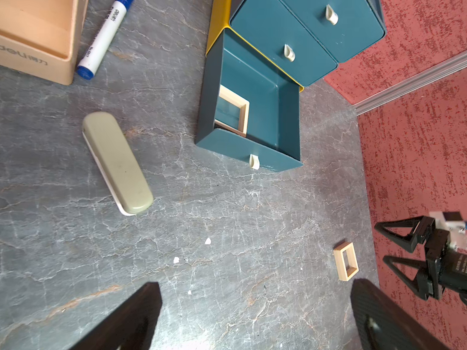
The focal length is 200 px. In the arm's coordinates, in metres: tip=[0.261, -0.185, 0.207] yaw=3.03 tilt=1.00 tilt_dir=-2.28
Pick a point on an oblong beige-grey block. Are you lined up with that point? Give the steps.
Oblong beige-grey block: pixel (117, 163)
Going straight down, the gripper lands at: (145, 262)
Error right in the image: about -0.050 m
Error up in the image: about 0.093 m
Image right, in the arm's axes = (cos(yaw), sin(yaw)) = (cos(3.03), sin(3.03)) = (-0.994, 0.111)
Image up, in the arm's axes = (-sin(yaw), cos(yaw)) = (-0.111, -0.994)
Move = error right * image right + error up * image up = -0.050 * (-0.994, 0.111) + 0.093 * (-0.111, -0.994) = (0.039, -0.098) m
Goal = tip + move = (0.261, -0.185) + (0.039, -0.098) = (0.300, -0.283) m
Distance to move = sqrt(0.039^2 + (-0.098)^2) = 0.105 m
Lined up (within 0.02 m)? 0.105 >= 0.02, so no
